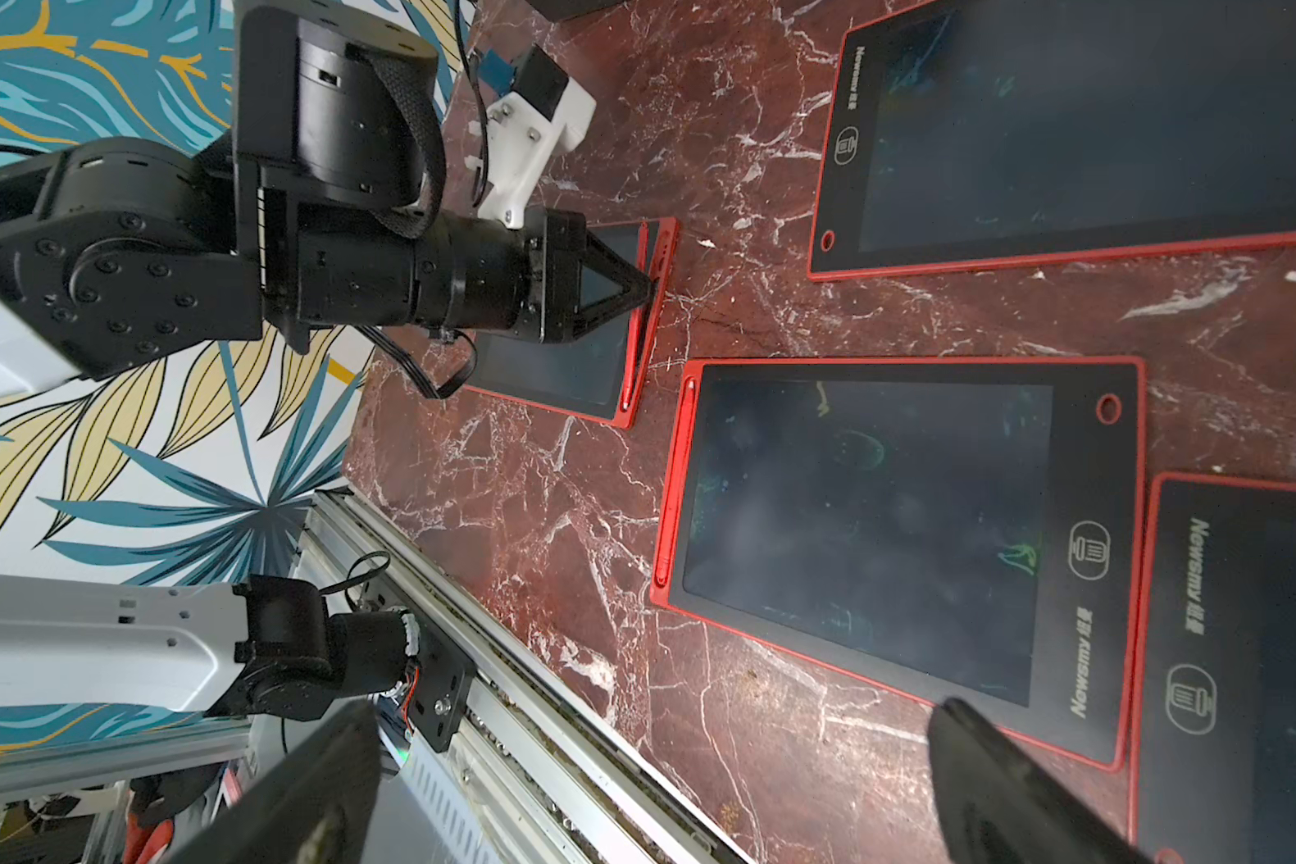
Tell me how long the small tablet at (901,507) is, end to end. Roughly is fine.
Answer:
22 centimeters.
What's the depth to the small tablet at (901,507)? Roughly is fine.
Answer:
26 centimeters.
